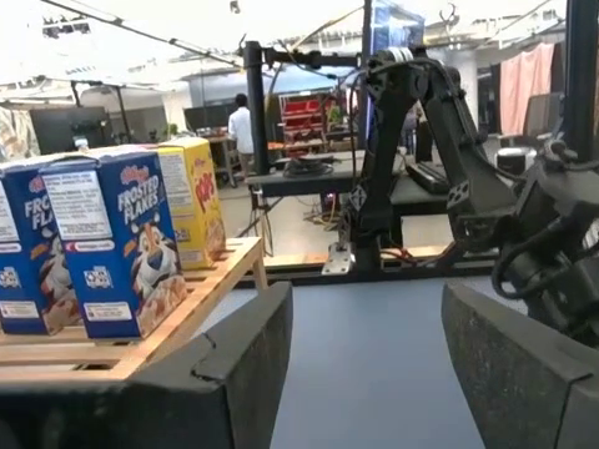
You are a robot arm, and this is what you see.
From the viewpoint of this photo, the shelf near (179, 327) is 301 mm away.
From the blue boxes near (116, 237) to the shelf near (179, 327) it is 81 mm.
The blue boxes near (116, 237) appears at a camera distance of 264 mm.
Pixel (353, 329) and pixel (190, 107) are 5142 mm apart.
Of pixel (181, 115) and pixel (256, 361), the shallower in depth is pixel (256, 361).
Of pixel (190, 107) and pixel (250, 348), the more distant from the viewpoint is pixel (190, 107).
